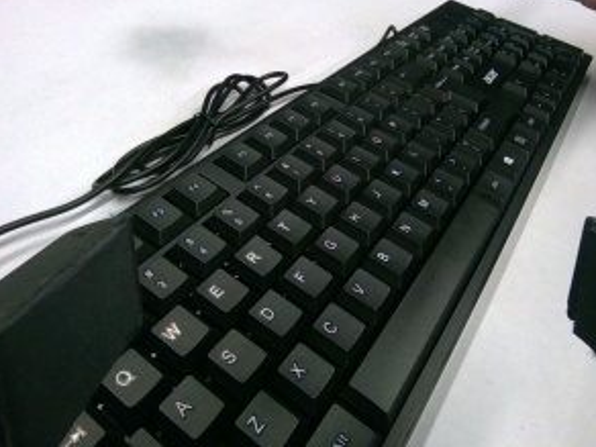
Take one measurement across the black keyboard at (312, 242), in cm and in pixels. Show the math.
Actual size ≈ 12.7 cm
Edge pixels: (177, 177), (468, 317)
Size in the image = √((468 − 177)² + (317 − 177)²) = 323 px
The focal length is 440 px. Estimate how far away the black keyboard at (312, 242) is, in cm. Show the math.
Distance = focal length × actual size ÷ size in the image = 440 × 12.7 ÷ 323 = 17.3 cm
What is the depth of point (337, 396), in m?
0.14
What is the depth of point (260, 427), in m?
0.12
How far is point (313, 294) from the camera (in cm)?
15.4
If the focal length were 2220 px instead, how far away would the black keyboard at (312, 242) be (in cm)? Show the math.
Distance = focal length × actual size ÷ size in the image = 2220 × 12.7 ÷ 323 = 87.3 cm
